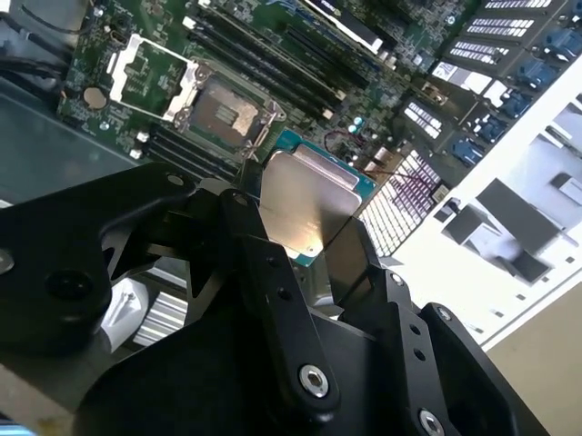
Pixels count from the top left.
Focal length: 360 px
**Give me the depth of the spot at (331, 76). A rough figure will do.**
The depth is 34 centimeters.

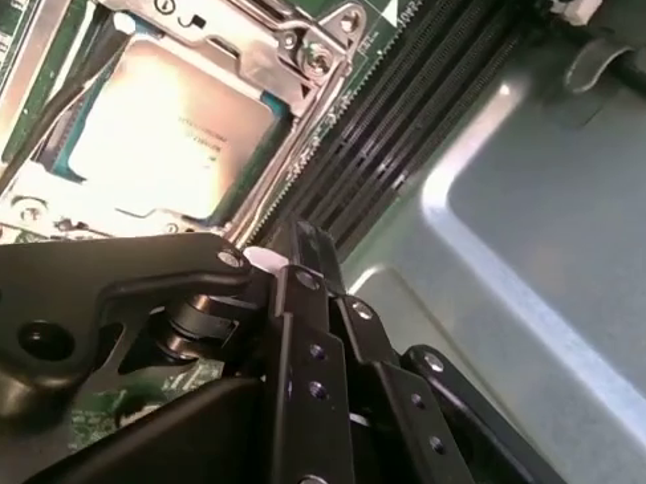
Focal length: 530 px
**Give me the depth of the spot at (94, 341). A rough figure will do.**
The depth is 7 centimeters.

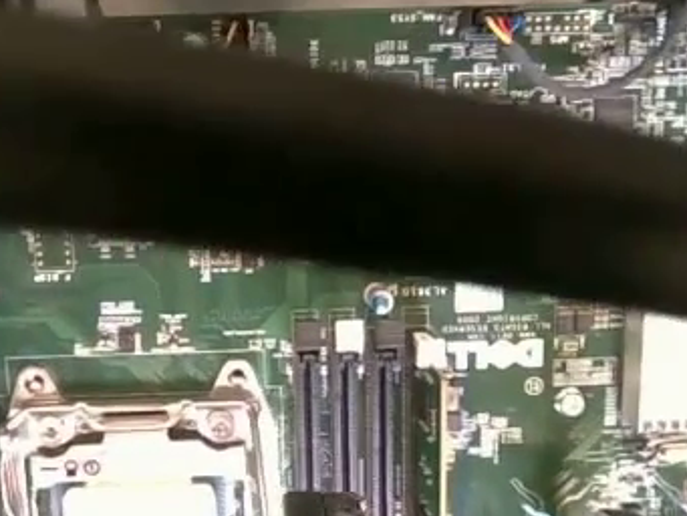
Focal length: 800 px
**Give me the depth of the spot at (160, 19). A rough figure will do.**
The depth is 20 centimeters.

